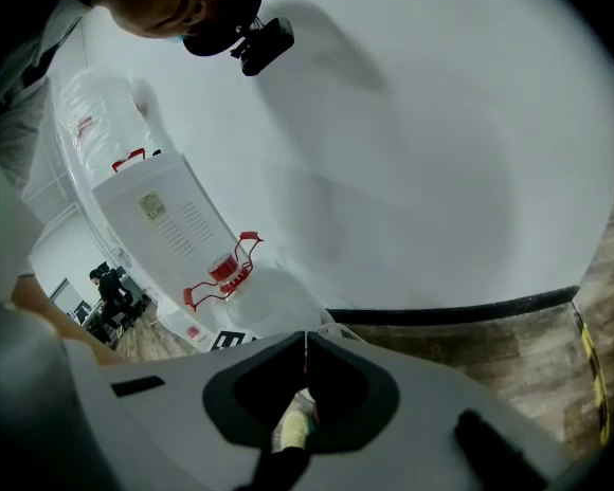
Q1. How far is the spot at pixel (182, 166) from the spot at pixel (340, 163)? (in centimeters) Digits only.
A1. 46.1

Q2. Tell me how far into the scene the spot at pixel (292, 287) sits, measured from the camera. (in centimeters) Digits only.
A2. 36.8

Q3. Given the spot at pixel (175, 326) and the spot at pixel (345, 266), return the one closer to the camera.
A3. spot at pixel (345, 266)

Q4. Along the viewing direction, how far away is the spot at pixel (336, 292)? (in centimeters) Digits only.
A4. 52.7

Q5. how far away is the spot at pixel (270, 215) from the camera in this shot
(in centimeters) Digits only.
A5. 42.3

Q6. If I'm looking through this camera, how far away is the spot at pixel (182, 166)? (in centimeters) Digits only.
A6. 38.9

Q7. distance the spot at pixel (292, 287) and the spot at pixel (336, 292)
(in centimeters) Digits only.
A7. 21.7

